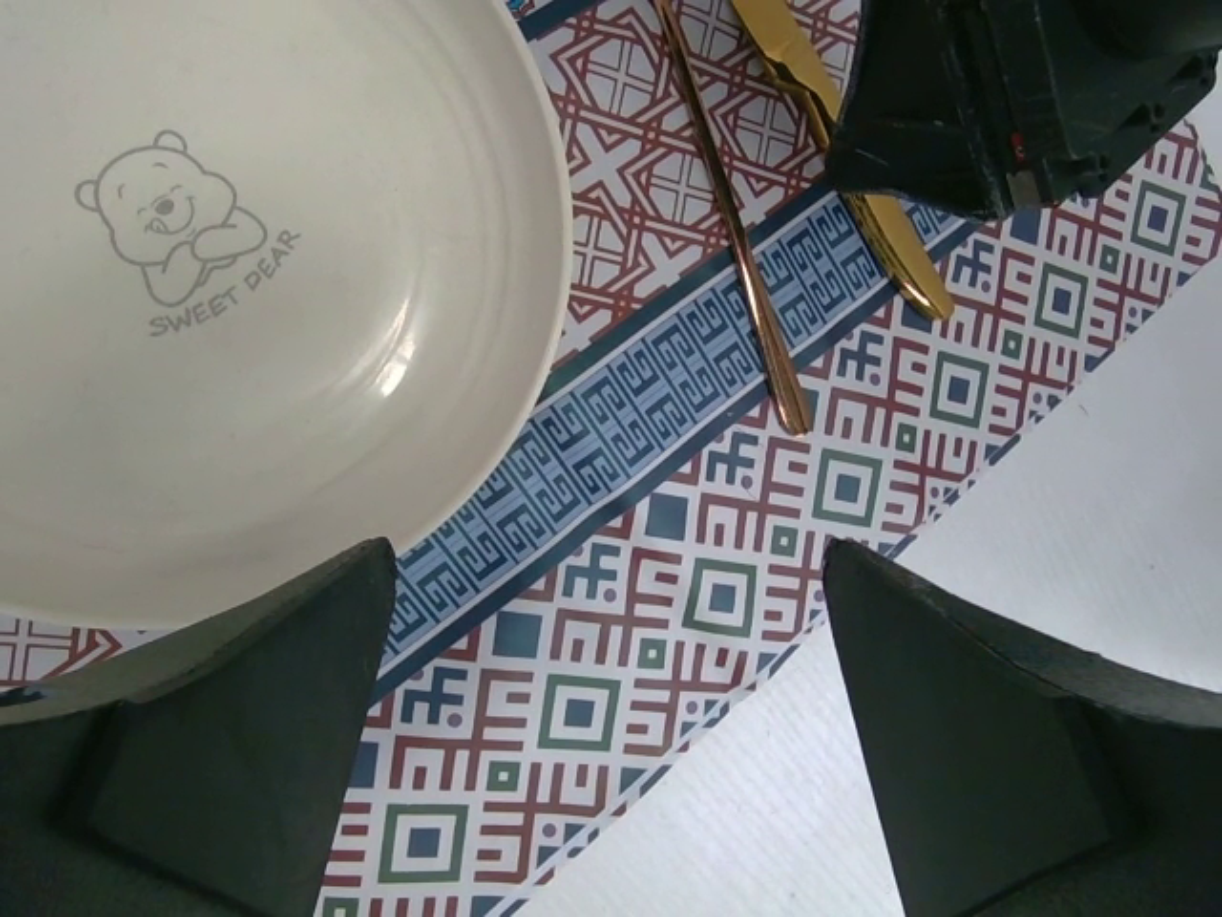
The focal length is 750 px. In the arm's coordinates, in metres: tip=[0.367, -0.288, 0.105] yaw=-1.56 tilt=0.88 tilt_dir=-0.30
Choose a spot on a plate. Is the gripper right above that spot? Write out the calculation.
Plate: at (287, 234)
Where the gripper would land: (512, 510)
Offset right in the image ≈ -0.063 m
Offset up in the image ≈ 0.078 m
Image right, in the arm's axes = (cos(yaw), sin(yaw)) = (cos(-1.56), sin(-1.56)) = (0.011, -1.000)
Image up, in the arm's axes = (-sin(yaw), cos(yaw)) = (1.000, 0.011)
Move = offset right × image right + offset up × image up = -0.063 × (0.011, -1.000) + 0.078 × (1.000, 0.011) = (0.077, 0.064) m
New position = tip + move = (0.367, -0.288) + (0.077, 0.064) = (0.444, -0.224) m
Length of the move = √(0.077² + 0.064²) = 0.100 m
Lined up (within 0.02 m)? 0.100 ≥ 0.02, so no
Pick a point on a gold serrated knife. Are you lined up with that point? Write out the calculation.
Gold serrated knife: at (795, 67)
Where the gripper would land: (512, 510)
Offset right in the image ≈ 0.094 m
Offset up in the image ≈ 0.144 m
Image right, in the arm's axes = (cos(yaw), sin(yaw)) = (cos(-1.56), sin(-1.56)) = (0.011, -1.000)
Image up, in the arm's axes = (-sin(yaw), cos(yaw)) = (1.000, 0.011)
Move = offset right × image right + offset up × image up = 0.094 × (0.011, -1.000) + 0.144 × (1.000, 0.011) = (0.145, -0.092) m
New position = tip + move = (0.367, -0.288) + (0.145, -0.092) = (0.512, -0.380) m
Length of the move = √(0.145² + (-0.092)²) = 0.172 m
Lined up (within 0.02 m)? 0.172 ≥ 0.02, so no
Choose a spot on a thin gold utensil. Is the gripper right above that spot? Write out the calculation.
Thin gold utensil: at (795, 411)
Where the gripper would land: (512, 510)
Offset right in the image ≈ 0.099 m
Offset up in the image ≈ 0.031 m
Image right, in the arm's axes = (cos(yaw), sin(yaw)) = (cos(-1.56), sin(-1.56)) = (0.011, -1.000)
Image up, in the arm's axes = (-sin(yaw), cos(yaw)) = (1.000, 0.011)
Move = offset right × image right + offset up × image up = 0.099 × (0.011, -1.000) + 0.031 × (1.000, 0.011) = (0.032, -0.099) m
New position = tip + move = (0.367, -0.288) + (0.032, -0.099) = (0.399, -0.387) m
Length of the move = √(0.032² + (-0.099)²) = 0.104 m
Lined up (within 0.02 m)? 0.104 ≥ 0.02, so no
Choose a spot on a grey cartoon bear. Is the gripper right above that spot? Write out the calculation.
Grey cartoon bear: at (172, 214)
Where the gripper would land: (512, 510)
Offset right in the image ≈ -0.090 m
Offset up in the image ≈ 0.081 m
Image right, in the arm's axes = (cos(yaw), sin(yaw)) = (cos(-1.56), sin(-1.56)) = (0.011, -1.000)
Image up, in the arm's axes = (-sin(yaw), cos(yaw)) = (1.000, 0.011)
Move = offset right × image right + offset up × image up = -0.090 × (0.011, -1.000) + 0.081 × (1.000, 0.011) = (0.080, 0.091) m
New position = tip + move = (0.367, -0.288) + (0.080, 0.091) = (0.447, -0.197) m
Length of the move = √(0.080² + 0.091²) = 0.121 m
Lined up (within 0.02 m)? 0.121 ≥ 0.02, so no
